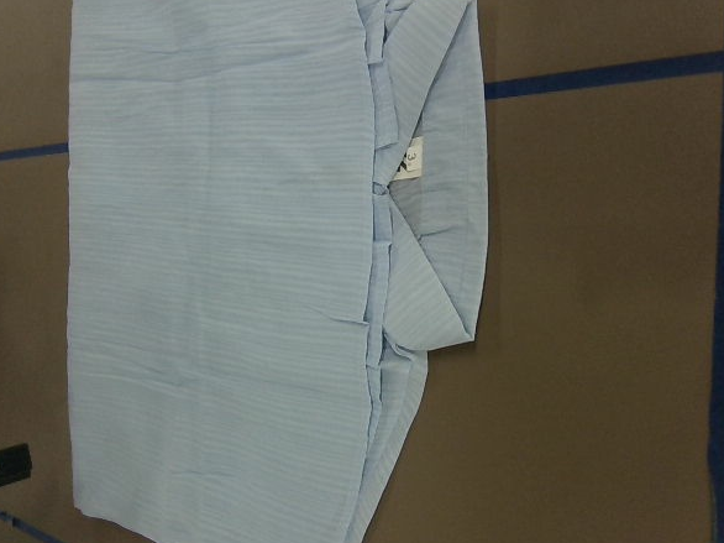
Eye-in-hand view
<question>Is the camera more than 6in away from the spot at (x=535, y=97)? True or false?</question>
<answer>true</answer>
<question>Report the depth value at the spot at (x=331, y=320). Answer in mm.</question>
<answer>Around 386mm.</answer>
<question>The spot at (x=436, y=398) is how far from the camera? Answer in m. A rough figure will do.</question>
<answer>The spot at (x=436, y=398) sits about 0.35m away.</answer>
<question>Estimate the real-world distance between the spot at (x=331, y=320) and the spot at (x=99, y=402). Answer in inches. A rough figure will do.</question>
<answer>Roughly 11in in a straight line.</answer>
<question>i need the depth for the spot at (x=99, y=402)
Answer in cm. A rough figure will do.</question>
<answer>Roughly 52cm.</answer>
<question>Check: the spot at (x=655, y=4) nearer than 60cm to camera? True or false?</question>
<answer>true</answer>
